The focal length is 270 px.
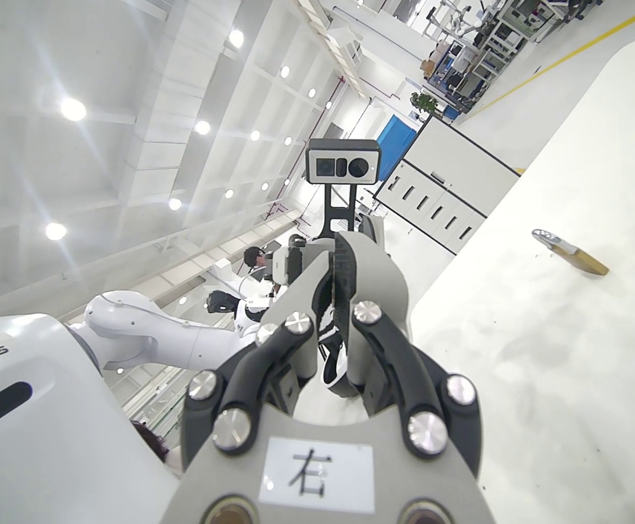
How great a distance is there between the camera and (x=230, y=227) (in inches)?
250.39

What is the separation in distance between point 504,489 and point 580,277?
203 millimetres

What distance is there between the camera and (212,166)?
15.858ft

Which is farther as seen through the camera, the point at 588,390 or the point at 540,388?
the point at 540,388

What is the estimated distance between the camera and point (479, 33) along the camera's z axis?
464.9cm

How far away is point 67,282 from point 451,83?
7817mm

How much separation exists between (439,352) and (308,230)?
6.578 m

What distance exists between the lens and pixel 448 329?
1.376ft

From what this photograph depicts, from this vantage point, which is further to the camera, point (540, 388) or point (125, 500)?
point (125, 500)

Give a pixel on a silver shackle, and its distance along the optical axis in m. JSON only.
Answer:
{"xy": [553, 238], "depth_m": 0.230}

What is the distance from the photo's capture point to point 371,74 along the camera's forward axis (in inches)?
243.80

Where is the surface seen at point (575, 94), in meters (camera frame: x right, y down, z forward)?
(2.283, -1.479, 2.055)

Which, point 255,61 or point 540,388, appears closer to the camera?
point 540,388

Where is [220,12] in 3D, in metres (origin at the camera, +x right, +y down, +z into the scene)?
(-1.247, -3.196, 3.092)

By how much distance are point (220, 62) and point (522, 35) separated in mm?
5202

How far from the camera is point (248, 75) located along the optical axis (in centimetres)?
422.6

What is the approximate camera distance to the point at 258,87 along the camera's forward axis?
14.979 feet

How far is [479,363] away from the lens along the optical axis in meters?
0.311
